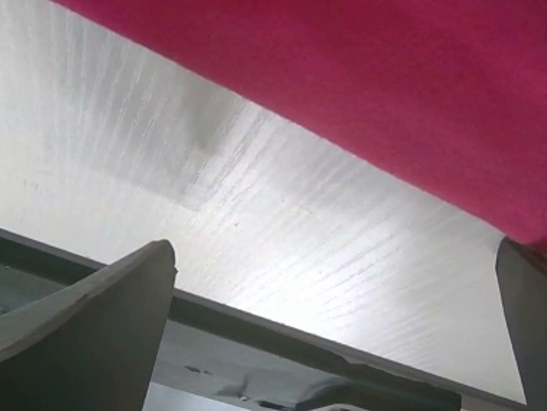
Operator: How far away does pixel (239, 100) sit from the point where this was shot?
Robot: 11.4 centimeters
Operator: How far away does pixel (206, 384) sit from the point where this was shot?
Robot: 30.9 centimeters
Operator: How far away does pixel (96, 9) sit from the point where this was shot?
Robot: 10.0 centimeters
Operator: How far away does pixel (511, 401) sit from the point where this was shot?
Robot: 24.6 centimeters
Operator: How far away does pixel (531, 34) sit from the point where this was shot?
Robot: 7.8 centimeters
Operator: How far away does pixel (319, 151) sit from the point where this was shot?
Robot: 12.1 centimeters
